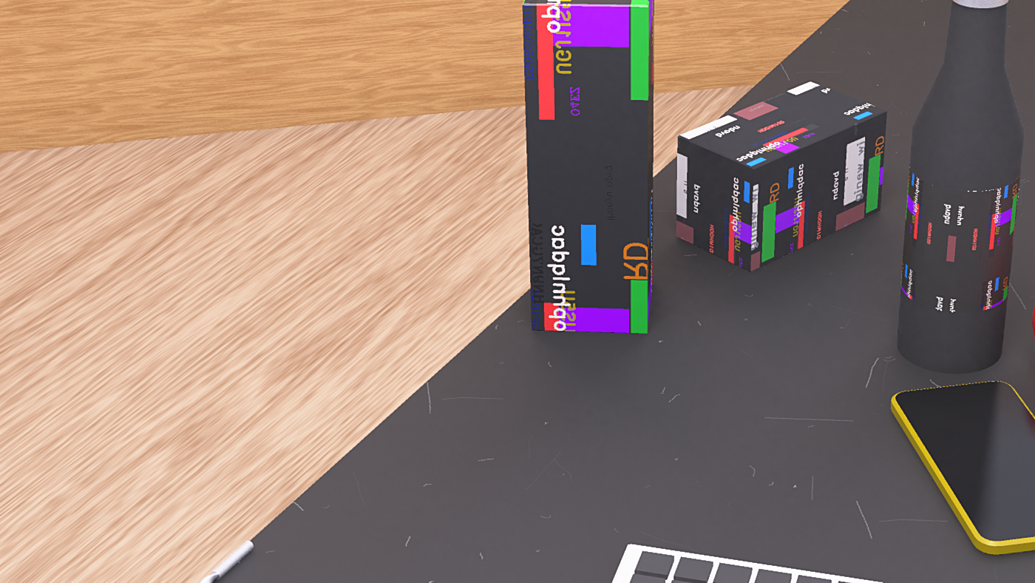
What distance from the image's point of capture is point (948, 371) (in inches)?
45.08

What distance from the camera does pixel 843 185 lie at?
1.287m

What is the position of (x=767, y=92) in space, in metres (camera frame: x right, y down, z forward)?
(0.185, -0.147, 1.497)

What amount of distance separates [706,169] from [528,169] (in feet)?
0.503

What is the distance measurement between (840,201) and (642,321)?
0.603 feet

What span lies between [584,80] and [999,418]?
0.954 feet

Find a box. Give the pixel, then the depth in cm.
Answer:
(590, 163), 114.3 cm

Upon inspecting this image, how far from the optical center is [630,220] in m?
1.157

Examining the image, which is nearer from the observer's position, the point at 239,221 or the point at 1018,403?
the point at 1018,403

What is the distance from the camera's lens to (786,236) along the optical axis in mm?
1266

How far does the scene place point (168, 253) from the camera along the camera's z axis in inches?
124.85

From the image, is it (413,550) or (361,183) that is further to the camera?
(361,183)

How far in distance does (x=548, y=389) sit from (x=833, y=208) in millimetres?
259

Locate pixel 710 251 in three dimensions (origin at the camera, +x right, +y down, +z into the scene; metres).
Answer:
(0.122, -0.025, 1.278)

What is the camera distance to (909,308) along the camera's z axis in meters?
1.144

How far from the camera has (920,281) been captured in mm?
1129

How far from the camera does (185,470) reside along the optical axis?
2638 mm

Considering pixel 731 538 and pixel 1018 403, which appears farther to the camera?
pixel 1018 403
